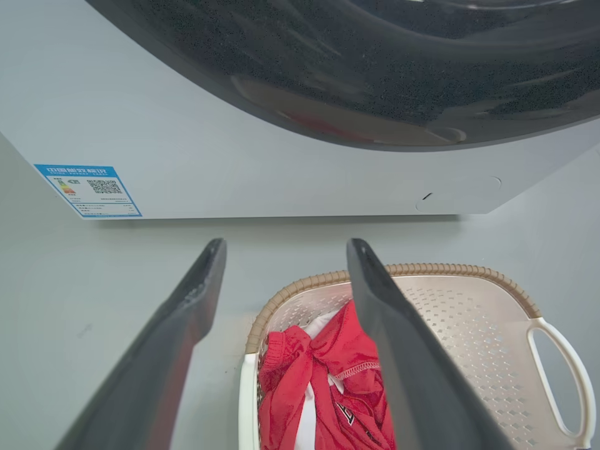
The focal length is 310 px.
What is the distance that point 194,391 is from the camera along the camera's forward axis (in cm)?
33.5

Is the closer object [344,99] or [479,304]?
[344,99]

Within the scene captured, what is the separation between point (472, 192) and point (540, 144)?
93 millimetres

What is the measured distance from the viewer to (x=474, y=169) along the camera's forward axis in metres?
0.352

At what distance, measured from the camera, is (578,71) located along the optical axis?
0.710 ft

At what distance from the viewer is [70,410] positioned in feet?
0.986

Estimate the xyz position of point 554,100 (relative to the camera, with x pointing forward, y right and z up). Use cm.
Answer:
(23.4, 19.0, 9.3)

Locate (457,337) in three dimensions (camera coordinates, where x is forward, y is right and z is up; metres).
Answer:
(0.382, 0.197, -0.140)

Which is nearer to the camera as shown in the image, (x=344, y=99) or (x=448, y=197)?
(x=344, y=99)

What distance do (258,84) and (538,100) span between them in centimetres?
20.7

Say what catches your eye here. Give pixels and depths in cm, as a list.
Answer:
- basket (465, 312): 36.4 cm

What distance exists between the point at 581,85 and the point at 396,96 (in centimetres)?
14.0

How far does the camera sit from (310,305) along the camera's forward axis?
318mm

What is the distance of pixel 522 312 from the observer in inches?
12.74

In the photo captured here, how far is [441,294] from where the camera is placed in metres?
0.361

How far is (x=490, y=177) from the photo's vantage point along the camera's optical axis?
0.376m

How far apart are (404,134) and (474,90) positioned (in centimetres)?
5.4
